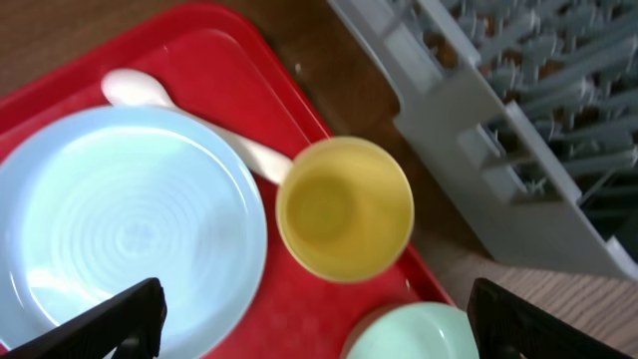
If a cloth is pulled across the picture starting from the left edge, which gets covered first: the yellow cup near (344, 195) or the white spoon near (132, 89)? Answer: the white spoon
Would the centre of the photo get closer to the white spoon near (132, 89) if the white spoon near (132, 89) were nudged slightly leftward? Answer: no
